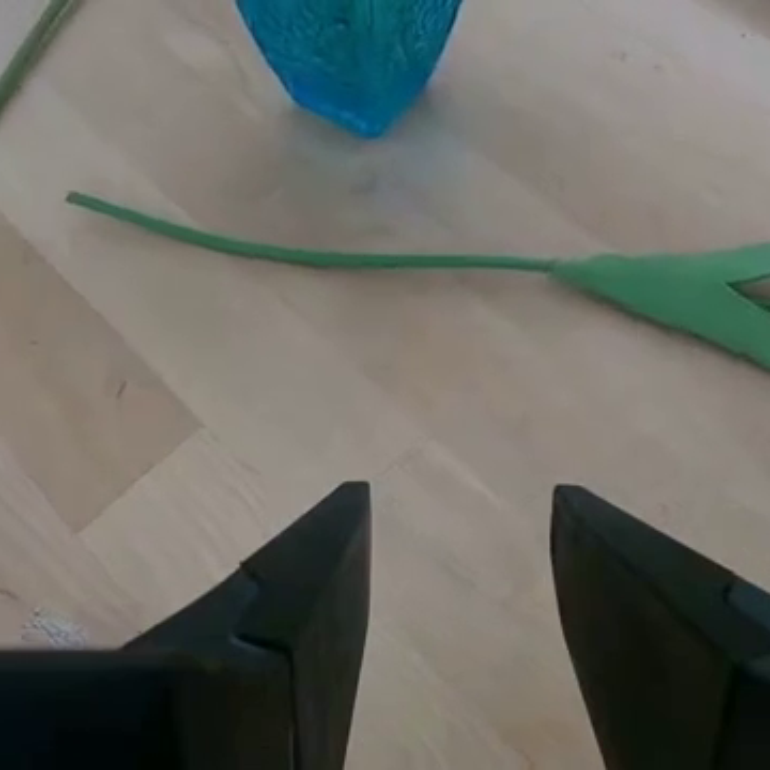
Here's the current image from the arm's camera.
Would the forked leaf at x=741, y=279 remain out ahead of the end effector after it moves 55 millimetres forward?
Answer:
Yes.
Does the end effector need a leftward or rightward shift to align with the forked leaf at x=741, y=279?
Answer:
right
